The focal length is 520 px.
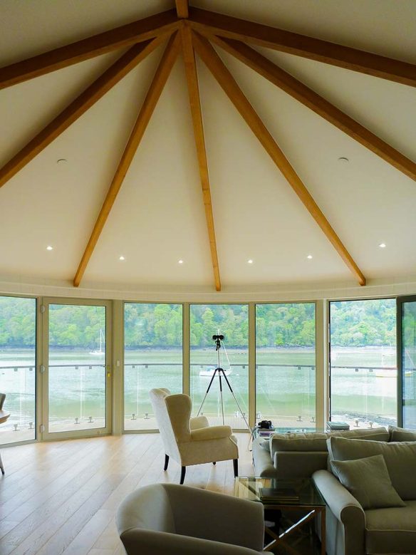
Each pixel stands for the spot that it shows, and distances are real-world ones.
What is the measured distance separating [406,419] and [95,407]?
4594mm

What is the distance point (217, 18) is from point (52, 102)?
59.8 inches

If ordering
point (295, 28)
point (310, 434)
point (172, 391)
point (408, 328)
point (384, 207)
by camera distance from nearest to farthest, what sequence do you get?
1. point (295, 28)
2. point (310, 434)
3. point (384, 207)
4. point (408, 328)
5. point (172, 391)

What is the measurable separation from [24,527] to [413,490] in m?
3.15

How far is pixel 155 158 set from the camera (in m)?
5.42

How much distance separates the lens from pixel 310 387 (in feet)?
26.7

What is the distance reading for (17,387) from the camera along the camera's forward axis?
7.39m

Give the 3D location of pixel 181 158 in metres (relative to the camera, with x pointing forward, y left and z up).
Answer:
(5.45, 0.28, 1.25)

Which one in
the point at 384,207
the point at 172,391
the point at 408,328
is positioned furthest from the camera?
the point at 172,391

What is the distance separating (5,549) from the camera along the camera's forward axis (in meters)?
3.90

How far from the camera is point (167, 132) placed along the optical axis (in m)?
5.03

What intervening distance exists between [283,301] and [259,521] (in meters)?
5.50

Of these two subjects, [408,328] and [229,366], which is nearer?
[408,328]

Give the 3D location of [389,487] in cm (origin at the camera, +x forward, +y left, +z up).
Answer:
(379, -133, -154)

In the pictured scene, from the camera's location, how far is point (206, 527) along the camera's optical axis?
297cm

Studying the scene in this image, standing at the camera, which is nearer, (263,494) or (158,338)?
(263,494)

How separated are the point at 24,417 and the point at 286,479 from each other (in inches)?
188

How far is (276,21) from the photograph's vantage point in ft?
11.0

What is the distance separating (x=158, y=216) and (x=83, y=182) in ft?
3.82

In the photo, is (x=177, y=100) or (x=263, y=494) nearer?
(x=263, y=494)

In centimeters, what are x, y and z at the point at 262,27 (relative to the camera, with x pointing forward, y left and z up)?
(344, -36, 166)

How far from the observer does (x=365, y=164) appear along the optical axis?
16.3ft

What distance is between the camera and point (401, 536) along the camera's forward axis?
10.9ft
